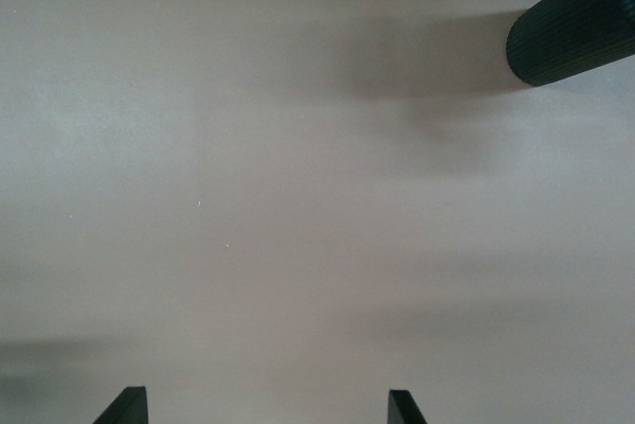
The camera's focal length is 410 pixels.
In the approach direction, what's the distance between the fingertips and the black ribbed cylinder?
9.9in
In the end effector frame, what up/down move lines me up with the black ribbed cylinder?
9.4in up
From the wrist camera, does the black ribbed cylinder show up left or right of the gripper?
Right
